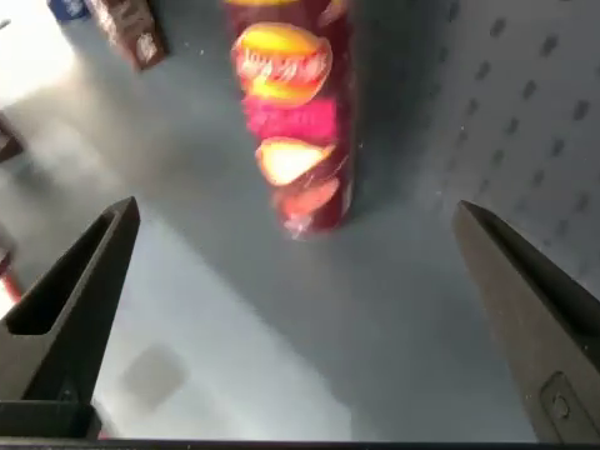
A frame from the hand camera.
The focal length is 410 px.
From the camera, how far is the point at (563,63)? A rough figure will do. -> approx. 19 centimeters
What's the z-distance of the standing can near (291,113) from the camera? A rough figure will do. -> approx. 23 centimeters
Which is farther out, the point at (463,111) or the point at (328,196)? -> the point at (328,196)
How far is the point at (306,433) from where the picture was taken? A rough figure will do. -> approx. 28 centimeters
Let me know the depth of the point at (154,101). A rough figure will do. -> approx. 44 centimeters
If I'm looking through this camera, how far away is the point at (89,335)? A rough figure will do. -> approx. 9 centimeters
